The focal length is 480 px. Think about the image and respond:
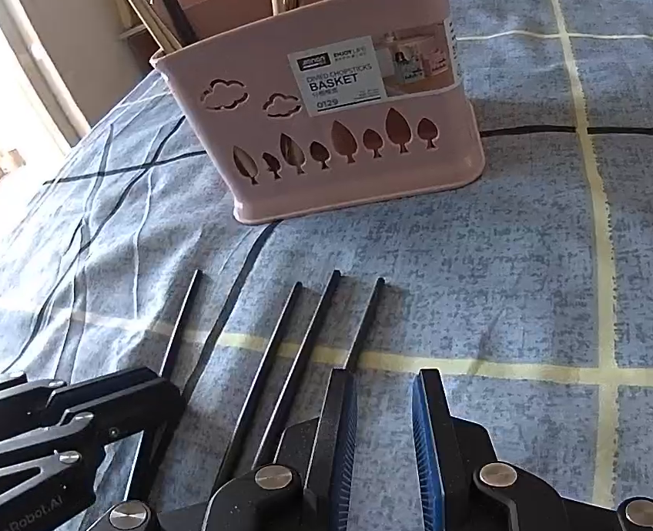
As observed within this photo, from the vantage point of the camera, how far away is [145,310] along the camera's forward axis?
0.24 metres

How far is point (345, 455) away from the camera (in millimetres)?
90

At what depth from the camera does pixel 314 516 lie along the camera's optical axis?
0.237 feet

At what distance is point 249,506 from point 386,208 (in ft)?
0.60

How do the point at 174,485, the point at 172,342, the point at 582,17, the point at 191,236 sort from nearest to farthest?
the point at 174,485 < the point at 172,342 < the point at 191,236 < the point at 582,17

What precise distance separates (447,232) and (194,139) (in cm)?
24.8

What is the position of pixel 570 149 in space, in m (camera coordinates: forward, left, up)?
(0.219, -0.126, 0.062)

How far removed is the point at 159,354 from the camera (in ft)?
0.72

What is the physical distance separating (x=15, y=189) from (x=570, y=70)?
3.55 m

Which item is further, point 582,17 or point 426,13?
point 582,17

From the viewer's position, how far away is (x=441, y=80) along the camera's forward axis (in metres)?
0.20

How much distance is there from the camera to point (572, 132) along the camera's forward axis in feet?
0.75

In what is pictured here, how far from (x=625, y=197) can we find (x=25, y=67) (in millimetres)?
1507

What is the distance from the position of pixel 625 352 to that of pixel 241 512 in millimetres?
137

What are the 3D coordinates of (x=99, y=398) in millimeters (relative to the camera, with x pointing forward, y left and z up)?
(169, 92, -52)

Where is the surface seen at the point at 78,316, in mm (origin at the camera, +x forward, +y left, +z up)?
(266, 156, -31)

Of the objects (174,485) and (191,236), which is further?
(191,236)

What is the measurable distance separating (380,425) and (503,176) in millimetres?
138

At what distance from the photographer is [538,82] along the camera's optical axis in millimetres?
271

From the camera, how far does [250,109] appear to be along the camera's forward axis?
0.22m

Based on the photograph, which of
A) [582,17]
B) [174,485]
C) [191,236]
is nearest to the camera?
[174,485]

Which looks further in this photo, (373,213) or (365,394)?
(373,213)

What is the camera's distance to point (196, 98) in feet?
0.71
